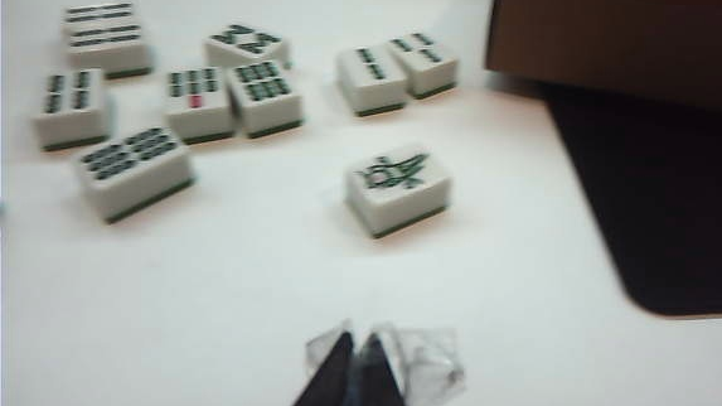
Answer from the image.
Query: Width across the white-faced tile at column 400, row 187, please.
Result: 49 mm
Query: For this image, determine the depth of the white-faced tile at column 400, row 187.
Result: 266 mm
